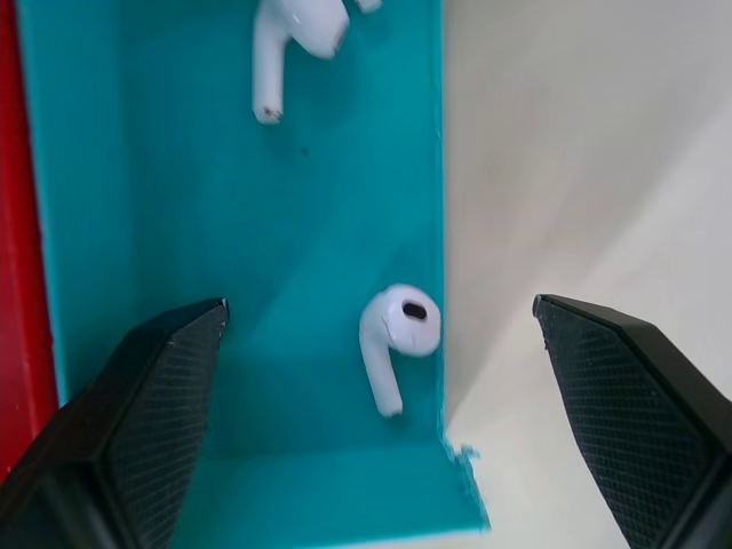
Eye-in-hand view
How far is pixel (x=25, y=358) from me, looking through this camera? The distance from the camera to pixel (x=25, y=358) is 0.077 m.
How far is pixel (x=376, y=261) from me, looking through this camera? The distance from the camera to pixel (x=376, y=261) is 0.119 m.
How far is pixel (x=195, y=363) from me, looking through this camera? The distance from the camera to pixel (x=195, y=363) is 0.081 m.
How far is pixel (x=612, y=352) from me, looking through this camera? The distance from the camera to pixel (x=612, y=352) is 0.073 m.
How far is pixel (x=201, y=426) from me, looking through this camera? The distance from the camera to pixel (x=201, y=426) is 0.082 m.
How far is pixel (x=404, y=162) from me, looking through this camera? The distance from the camera to pixel (x=404, y=162) is 0.118 m.
